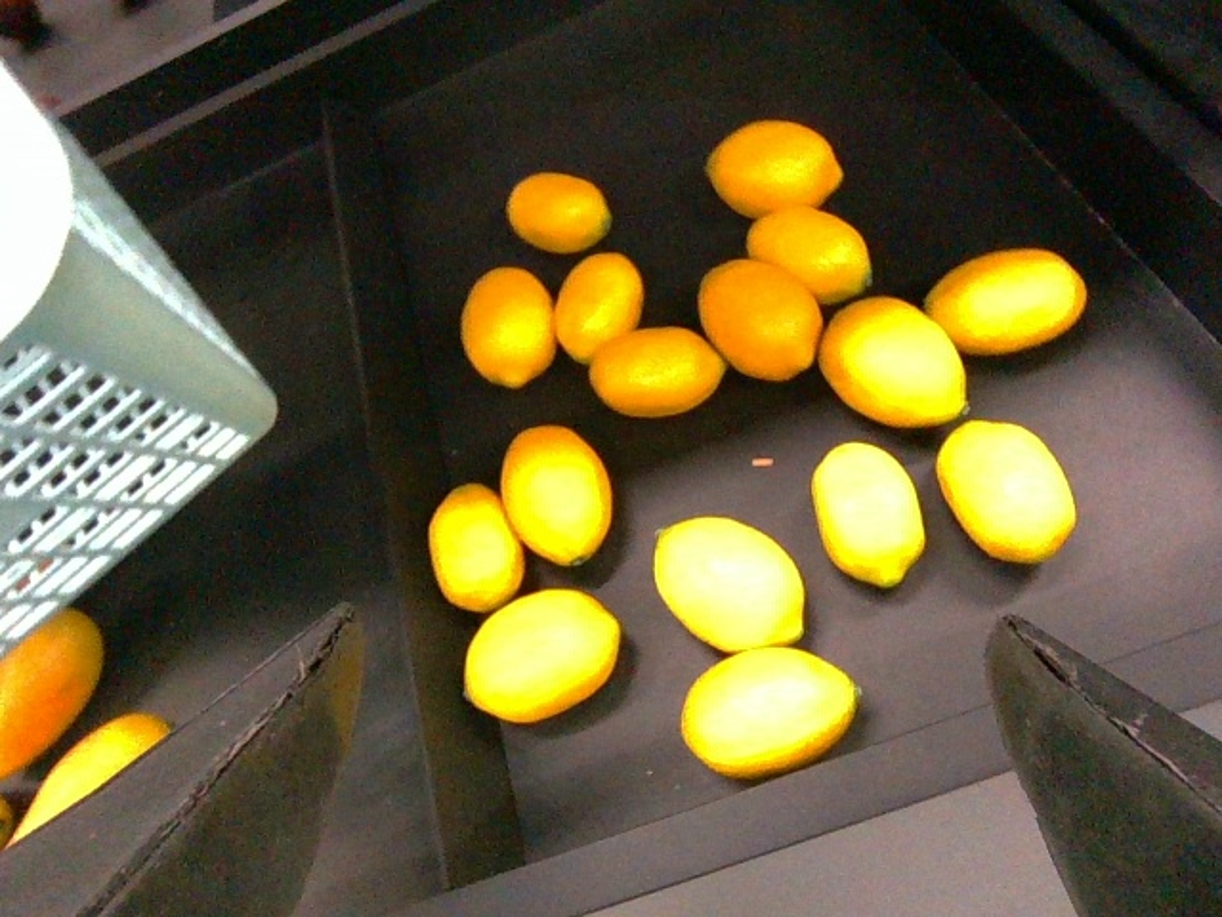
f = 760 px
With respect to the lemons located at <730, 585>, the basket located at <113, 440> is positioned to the left in the frame.
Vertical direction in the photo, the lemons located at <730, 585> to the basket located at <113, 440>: up.
